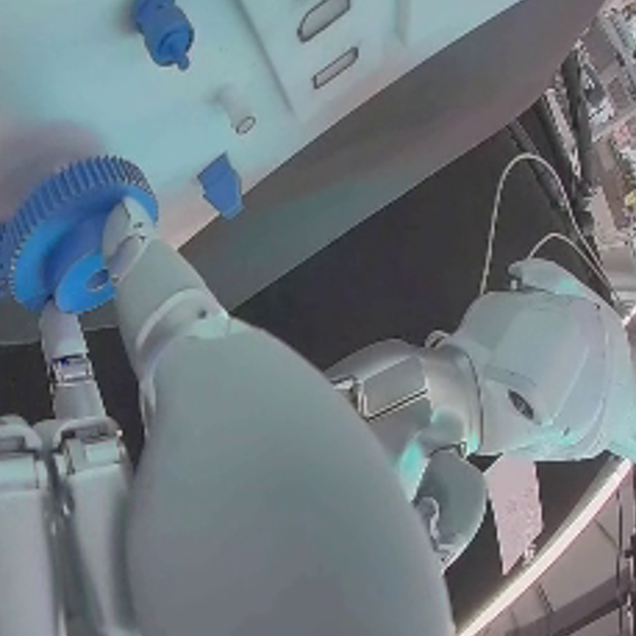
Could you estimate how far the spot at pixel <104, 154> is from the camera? Around 13.4 cm
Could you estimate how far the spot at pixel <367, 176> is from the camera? Around 42.2 cm
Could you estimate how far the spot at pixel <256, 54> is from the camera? Around 14.5 cm
